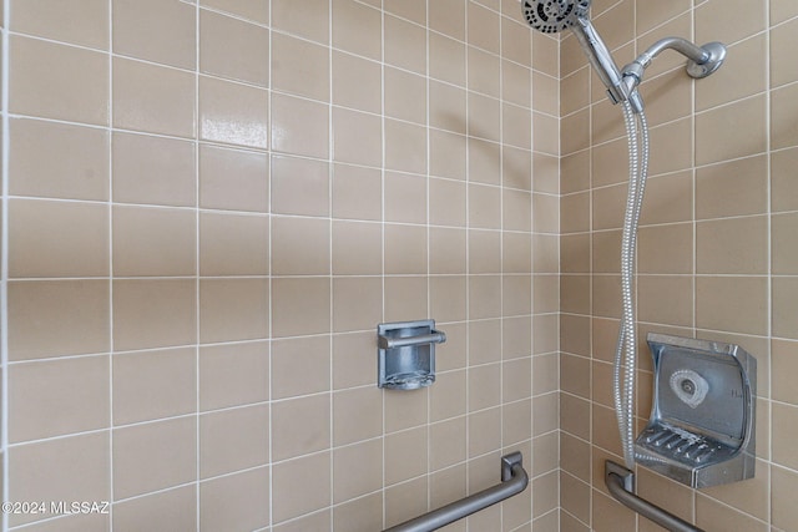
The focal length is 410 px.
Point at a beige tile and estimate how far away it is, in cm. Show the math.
Pixel: (57, 318)
Opposite edges: (9, 323), (110, 312)
Size in the image = √((110 - 9)² + (323 - 312)²) = 102 px
True size ≈ 12.3 cm
Depth = focal length × true size / size in the image = 410 × 12.3 / 102 = 49.4 cm
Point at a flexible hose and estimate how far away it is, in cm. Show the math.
Pixel: (627, 282)
Opposite edges: (627, 466), (630, 105)
Size in the image = √((630 - 627)² + (466 - 105)²) = 361 px
True size ≈ 55.9 cm
Depth = focal length × true size / size in the image = 410 × 55.9 / 361 = 63.5 cm
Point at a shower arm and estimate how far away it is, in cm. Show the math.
Pixel: (682, 46)
Opposite edges: (624, 67), (725, 51)
Size in the image = √((725 - 624)² + (67 - 51)²) = 102 px
True size ≈ 15.9 cm
Depth = focal length × true size / size in the image = 410 × 15.9 / 102 = 63.9 cm
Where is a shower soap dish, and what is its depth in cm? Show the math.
Pixel: (700, 411)
Opposite edges: (698, 340), (702, 486)
Size in the image = √((702 - 698)² + (486 - 340)²) = 146 px
True size ≈ 22.8 cm
Depth = focal length × true size / size in the image = 410 × 22.8 / 146 = 64.0 cm
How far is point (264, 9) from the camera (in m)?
0.608
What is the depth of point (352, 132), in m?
0.673
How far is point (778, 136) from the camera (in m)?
0.590
